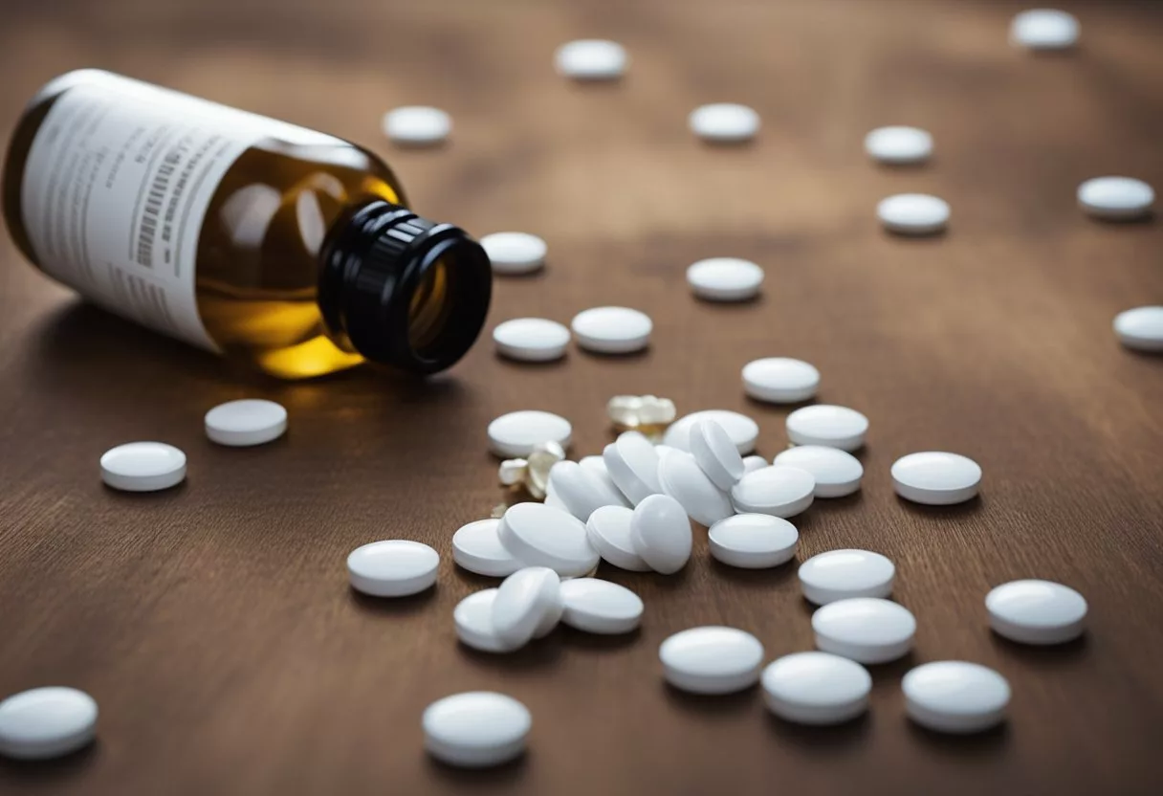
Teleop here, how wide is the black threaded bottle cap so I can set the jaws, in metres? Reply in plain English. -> 0.023 m, roughly.
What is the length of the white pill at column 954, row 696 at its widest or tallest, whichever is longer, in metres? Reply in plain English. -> Somewhere around 0.011 m.
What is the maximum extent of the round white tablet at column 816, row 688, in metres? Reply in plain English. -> Roughly 0.011 m at its longest.
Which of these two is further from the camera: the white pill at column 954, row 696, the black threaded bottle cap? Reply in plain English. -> Looks like the black threaded bottle cap.
